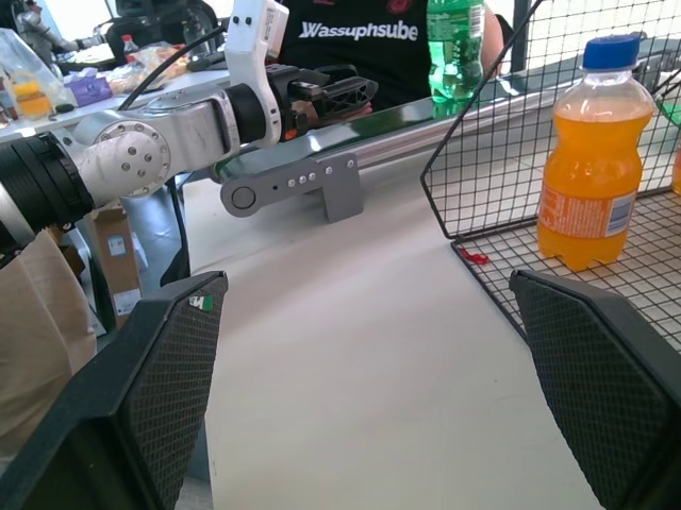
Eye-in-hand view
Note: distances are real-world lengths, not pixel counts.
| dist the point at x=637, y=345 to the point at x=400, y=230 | 0.346 m. |
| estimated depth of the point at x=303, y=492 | 0.214 m. |
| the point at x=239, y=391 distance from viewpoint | 0.276 m. |
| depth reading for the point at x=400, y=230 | 0.407 m. |
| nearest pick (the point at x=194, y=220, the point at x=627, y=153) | The point at x=627, y=153. |
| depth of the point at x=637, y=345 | 0.064 m. |
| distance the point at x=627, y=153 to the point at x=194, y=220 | 0.439 m. |
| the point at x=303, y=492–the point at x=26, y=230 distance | 0.236 m. |
